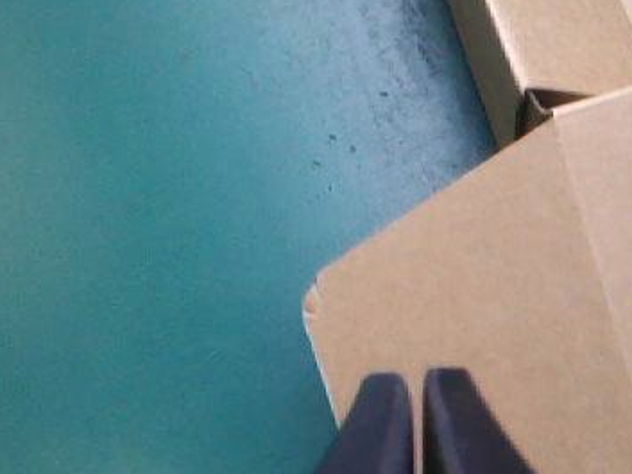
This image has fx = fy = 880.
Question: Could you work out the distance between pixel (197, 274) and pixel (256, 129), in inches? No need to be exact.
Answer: 3 inches

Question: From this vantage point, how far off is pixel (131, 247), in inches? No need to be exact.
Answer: 15 inches

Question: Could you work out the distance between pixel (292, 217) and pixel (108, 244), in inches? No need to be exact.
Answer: 3 inches

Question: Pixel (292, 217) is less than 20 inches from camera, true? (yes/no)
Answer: yes

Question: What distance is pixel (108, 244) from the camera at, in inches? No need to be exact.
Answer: 15 inches

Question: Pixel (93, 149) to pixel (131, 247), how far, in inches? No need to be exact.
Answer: 2 inches

